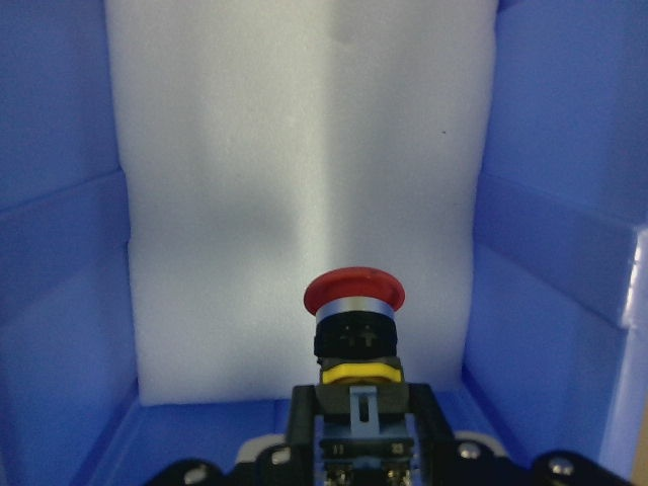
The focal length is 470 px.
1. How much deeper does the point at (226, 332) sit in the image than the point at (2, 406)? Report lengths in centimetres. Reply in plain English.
The distance from the camera to the point at (226, 332) exceeds that to the point at (2, 406) by 11.0 cm.
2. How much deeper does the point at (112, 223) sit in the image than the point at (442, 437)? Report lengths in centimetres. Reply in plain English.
The distance from the camera to the point at (112, 223) exceeds that to the point at (442, 437) by 9.5 cm.
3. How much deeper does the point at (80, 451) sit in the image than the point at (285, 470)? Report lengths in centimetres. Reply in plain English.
The distance from the camera to the point at (80, 451) exceeds that to the point at (285, 470) by 8.3 cm.
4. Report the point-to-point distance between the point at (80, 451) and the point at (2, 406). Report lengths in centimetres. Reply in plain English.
The point at (80, 451) and the point at (2, 406) sit about 5.9 cm from each other.
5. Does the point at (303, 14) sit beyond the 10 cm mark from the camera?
Yes
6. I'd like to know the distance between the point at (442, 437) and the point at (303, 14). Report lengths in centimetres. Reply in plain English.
The estimated distance from the point at (303, 14) to the point at (442, 437) is 18.6 cm.
